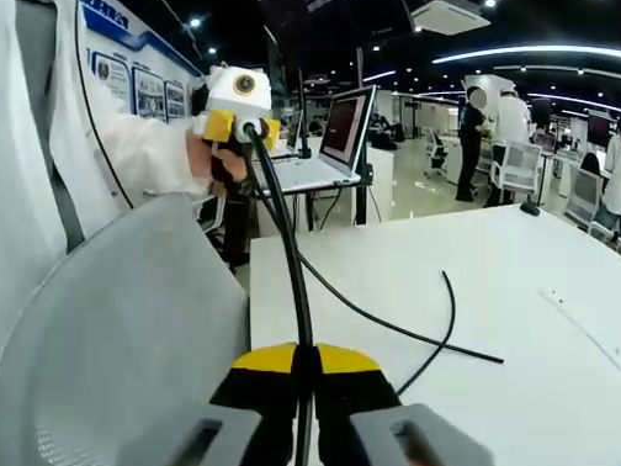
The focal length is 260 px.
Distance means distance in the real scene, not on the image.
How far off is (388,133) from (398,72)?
149.3cm

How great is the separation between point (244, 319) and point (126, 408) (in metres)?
0.279

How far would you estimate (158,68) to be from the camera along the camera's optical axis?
220.7 centimetres

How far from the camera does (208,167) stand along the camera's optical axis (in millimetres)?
329

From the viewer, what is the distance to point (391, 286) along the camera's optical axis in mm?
474

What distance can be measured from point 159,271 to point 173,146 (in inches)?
6.77

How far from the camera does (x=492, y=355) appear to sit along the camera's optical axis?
0.286m

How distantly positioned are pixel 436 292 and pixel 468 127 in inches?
128.29

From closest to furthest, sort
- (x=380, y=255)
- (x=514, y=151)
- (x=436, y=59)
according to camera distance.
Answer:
(x=380, y=255) < (x=514, y=151) < (x=436, y=59)

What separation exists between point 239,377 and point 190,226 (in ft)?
1.167

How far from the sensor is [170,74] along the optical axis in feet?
8.372

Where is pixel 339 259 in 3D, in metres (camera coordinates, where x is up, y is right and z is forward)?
(-0.059, 0.065, 0.577)

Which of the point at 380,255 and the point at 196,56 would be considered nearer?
the point at 380,255

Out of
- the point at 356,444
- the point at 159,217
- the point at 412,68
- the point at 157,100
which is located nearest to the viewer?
the point at 356,444

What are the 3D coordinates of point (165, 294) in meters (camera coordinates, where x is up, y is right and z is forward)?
(-0.077, -0.180, 0.281)

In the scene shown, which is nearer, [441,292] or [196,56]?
[441,292]

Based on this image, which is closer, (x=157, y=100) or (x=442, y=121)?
(x=157, y=100)

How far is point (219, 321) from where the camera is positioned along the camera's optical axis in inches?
14.27

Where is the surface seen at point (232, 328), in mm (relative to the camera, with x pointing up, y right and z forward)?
(-153, -125, 382)

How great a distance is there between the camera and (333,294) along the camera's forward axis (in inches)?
18.48

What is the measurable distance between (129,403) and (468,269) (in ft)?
2.042

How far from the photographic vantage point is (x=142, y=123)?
309 mm

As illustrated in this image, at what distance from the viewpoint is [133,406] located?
0.161 m
